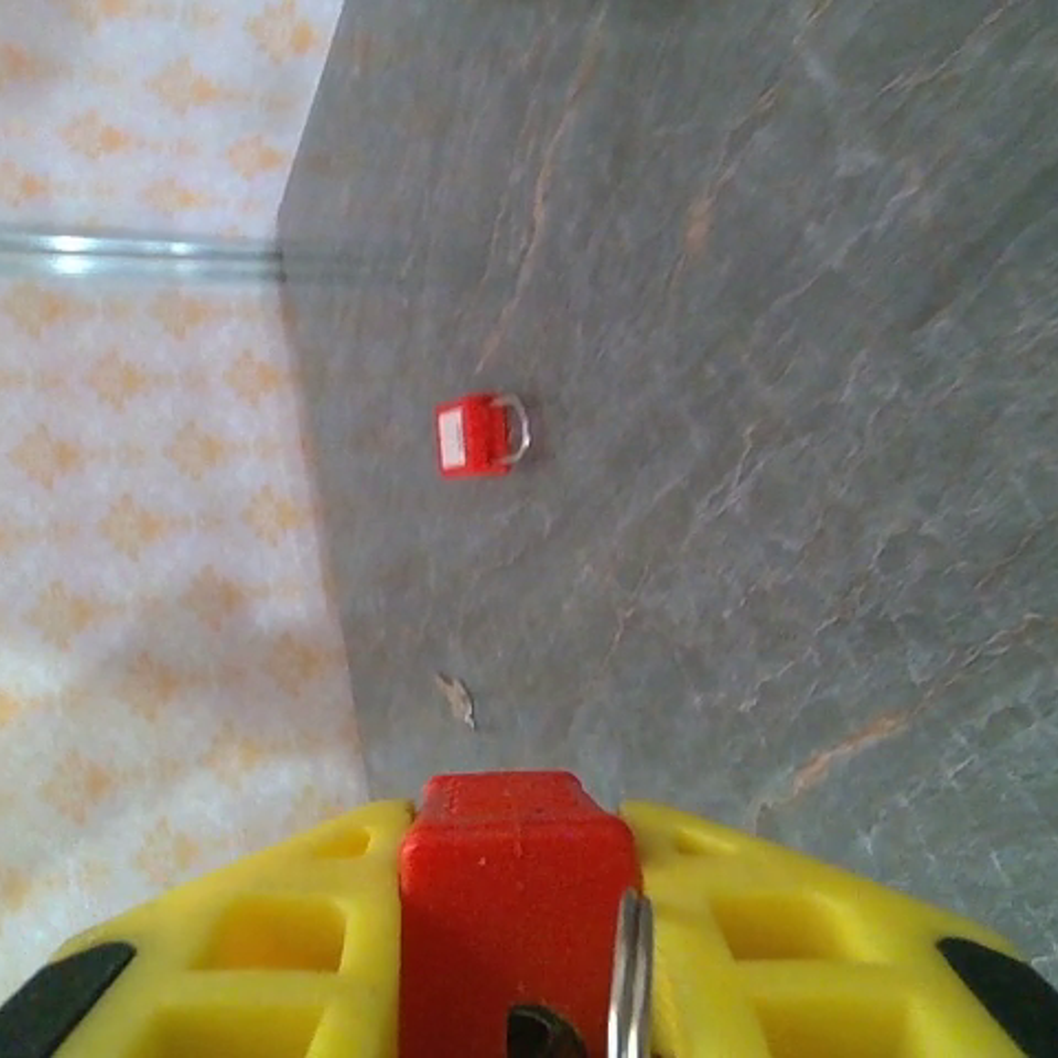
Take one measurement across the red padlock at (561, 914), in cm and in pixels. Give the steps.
Actual size ≈ 2.0 cm
Edge pixels: (402, 914), (651, 914)
Apparent size = 651 − 402 = 249 px
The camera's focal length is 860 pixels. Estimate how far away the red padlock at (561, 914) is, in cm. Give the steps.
Depth = focal length × actual size ÷ apparent size = 860 × 2.0 ÷ 249 = 6.9 cm
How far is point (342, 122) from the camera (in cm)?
61.4
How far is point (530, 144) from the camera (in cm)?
38.1
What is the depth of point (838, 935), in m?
0.067
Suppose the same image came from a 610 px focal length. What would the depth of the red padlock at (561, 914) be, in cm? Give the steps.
Depth = focal length × actual size ÷ apparent size = 610 × 2.0 ÷ 249 = 4.9 cm
